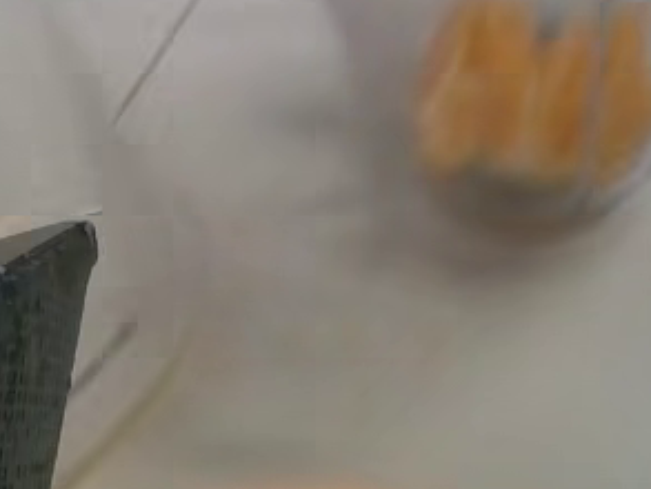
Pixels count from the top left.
[request] Estimate depth: point (296, 227). A rough figure will do.
[reply] around 283 mm
[request] What's the distance to point (443, 154) from the camera position? A rough figure will do.
[reply] around 246 mm
[request] What's the range from the camera to point (109, 410)? A rough figure will do.
[reply] around 241 mm
[request] Compute the depth of point (401, 385) in camera coordinates. A rough figure will do.
[reply] around 241 mm
